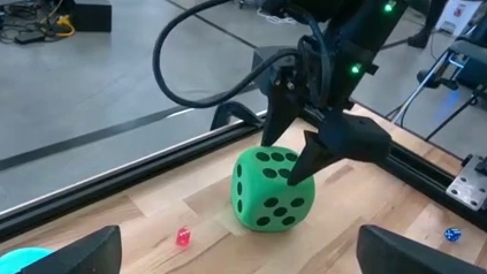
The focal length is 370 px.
Q1. how much left or right till im lined up with the green die near <272, 204>
A1. 63 millimetres to the right

Q2. From the fingertips, how far forward (along the gripper axis) is the green die near <272, 204>?
A2. 298 millimetres

